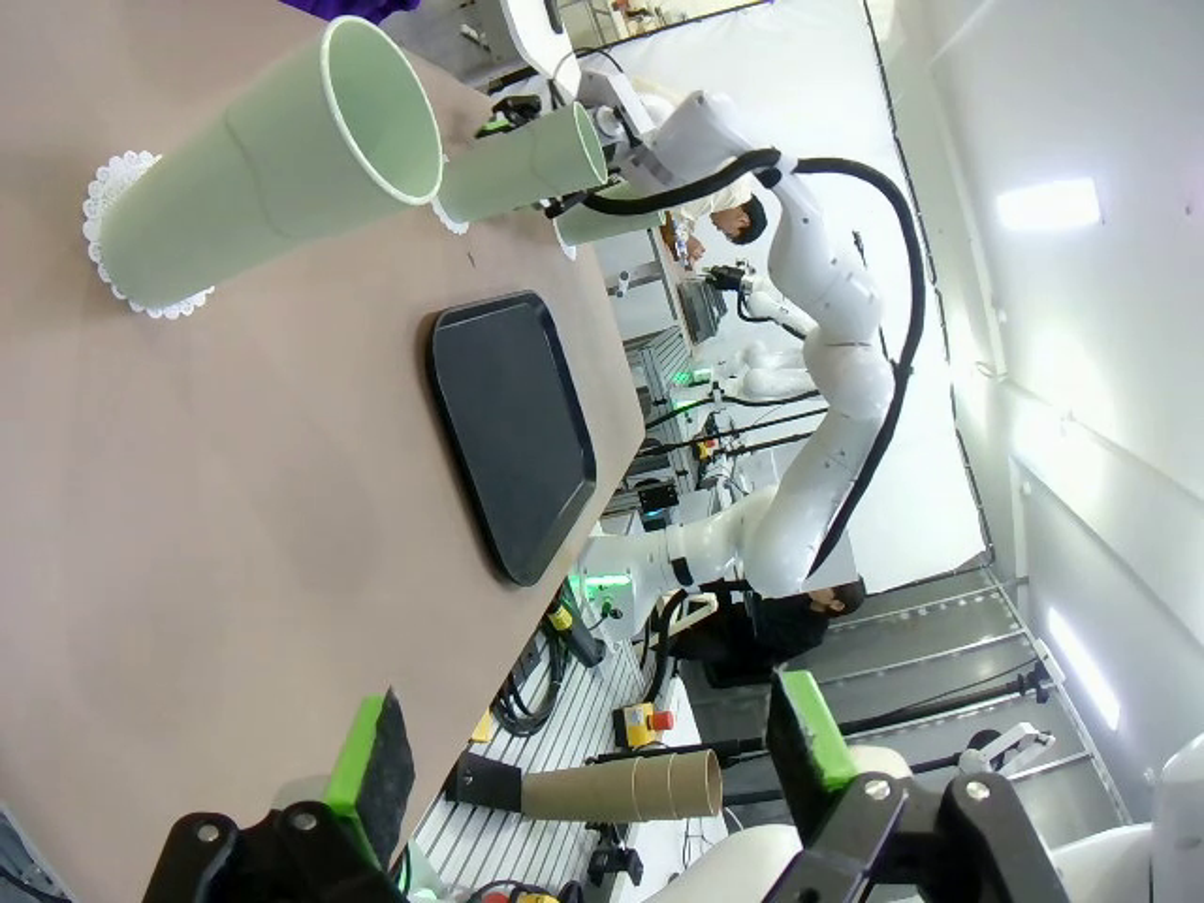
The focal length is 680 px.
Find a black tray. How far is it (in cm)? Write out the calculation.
Position in the image: (499, 371)
Edges: (476, 303), (555, 550)
Size in the image = √((555 − 476)² + (550 − 303)²) = 259 px
True size ≈ 26.5 cm
Depth = focal length × true size / size in the image = 680 × 26.5 / 259 = 69.6 cm
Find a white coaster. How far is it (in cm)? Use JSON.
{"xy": [126, 168], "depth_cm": 27.1}
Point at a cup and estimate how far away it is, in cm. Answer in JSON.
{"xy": [328, 145], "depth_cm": 20.9}
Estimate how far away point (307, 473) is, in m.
0.384
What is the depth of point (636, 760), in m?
0.788
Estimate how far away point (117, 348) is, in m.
0.262
